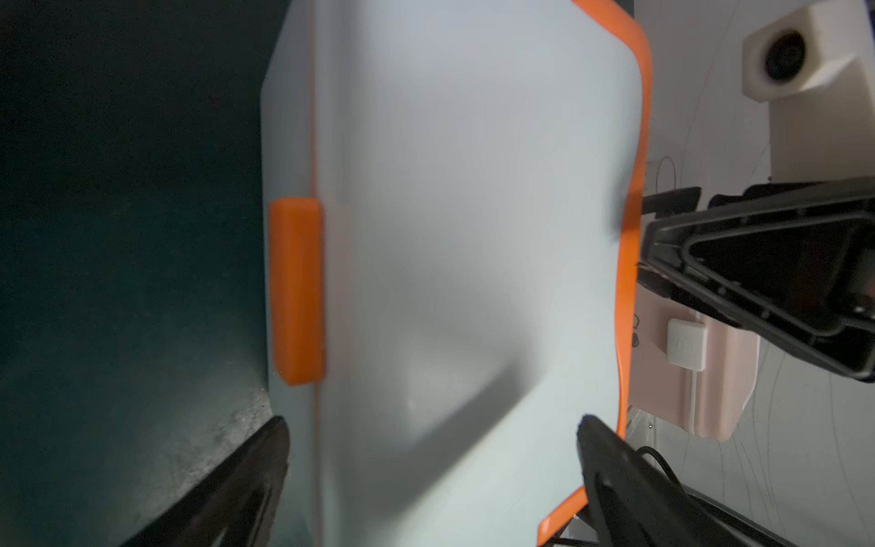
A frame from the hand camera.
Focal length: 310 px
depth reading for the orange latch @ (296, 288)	80 mm
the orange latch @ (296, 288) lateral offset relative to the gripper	36 mm to the left
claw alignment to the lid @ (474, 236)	12 mm to the right, 55 mm up
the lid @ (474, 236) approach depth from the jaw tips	20 mm
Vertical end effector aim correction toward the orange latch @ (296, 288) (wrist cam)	up
